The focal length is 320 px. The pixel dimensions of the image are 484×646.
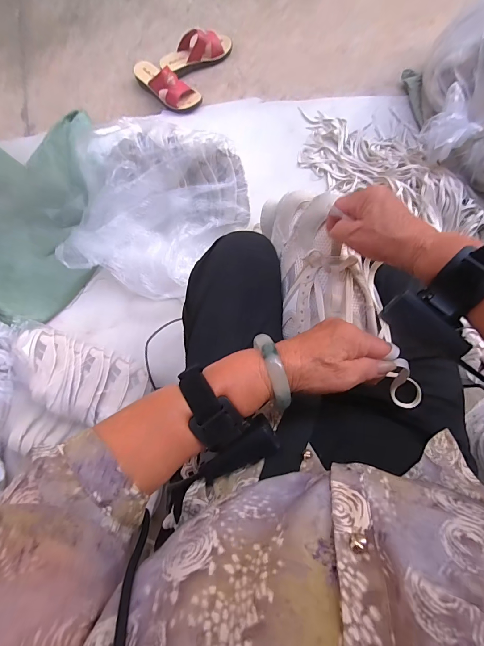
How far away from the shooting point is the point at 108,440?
9.00 inches

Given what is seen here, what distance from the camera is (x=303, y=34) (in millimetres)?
1014

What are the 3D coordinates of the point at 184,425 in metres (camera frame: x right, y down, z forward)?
(-0.043, 0.076, 0.237)

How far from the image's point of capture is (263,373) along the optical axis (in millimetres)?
253

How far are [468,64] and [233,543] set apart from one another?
1.076 m

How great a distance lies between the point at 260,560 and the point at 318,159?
0.973m

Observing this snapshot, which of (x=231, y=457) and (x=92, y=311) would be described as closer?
(x=231, y=457)

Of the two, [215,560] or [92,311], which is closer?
[215,560]

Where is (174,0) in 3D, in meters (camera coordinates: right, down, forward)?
(-0.226, -1.084, 1.073)

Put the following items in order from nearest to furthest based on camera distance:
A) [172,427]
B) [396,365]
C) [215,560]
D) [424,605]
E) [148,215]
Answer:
[424,605], [215,560], [172,427], [396,365], [148,215]

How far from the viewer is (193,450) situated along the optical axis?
0.802ft

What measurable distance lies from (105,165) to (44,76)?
547 millimetres

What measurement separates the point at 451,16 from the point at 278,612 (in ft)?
4.775

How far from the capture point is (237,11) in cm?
105.0

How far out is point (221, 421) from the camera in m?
0.245

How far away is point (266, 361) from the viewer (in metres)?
0.257

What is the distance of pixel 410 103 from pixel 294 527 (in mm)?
1183

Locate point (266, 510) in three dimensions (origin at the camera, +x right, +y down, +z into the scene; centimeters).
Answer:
(1.6, 12.0, 20.4)

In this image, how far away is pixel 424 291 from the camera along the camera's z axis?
27.6 cm

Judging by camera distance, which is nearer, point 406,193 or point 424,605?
point 424,605

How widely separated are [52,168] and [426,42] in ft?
3.780

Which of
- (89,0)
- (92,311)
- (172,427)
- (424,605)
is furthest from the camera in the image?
(89,0)

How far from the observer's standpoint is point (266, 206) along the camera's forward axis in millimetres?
490
